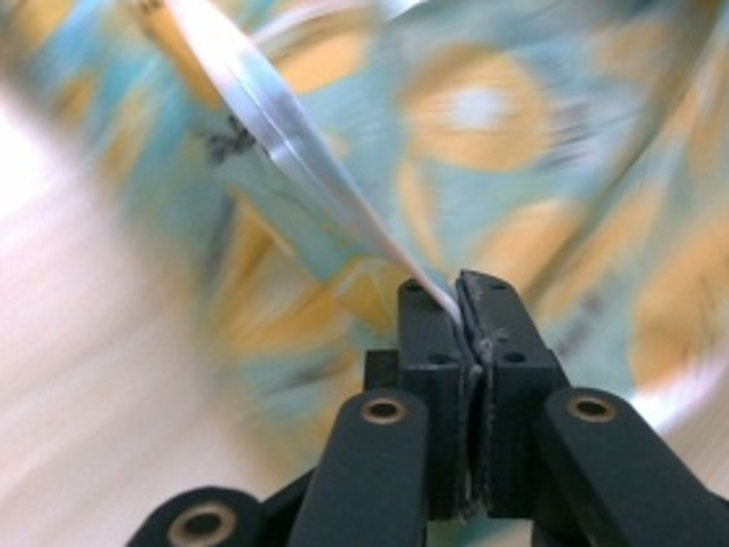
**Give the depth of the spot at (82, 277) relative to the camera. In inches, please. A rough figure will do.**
Roughly 7 in.

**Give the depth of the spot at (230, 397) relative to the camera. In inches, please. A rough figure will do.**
Roughly 7 in.

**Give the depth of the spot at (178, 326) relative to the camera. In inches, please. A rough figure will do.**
Roughly 7 in.

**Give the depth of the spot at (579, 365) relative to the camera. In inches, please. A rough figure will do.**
Roughly 7 in.

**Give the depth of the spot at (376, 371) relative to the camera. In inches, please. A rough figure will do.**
Roughly 3 in.

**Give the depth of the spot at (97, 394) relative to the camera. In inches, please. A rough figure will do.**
Roughly 6 in.

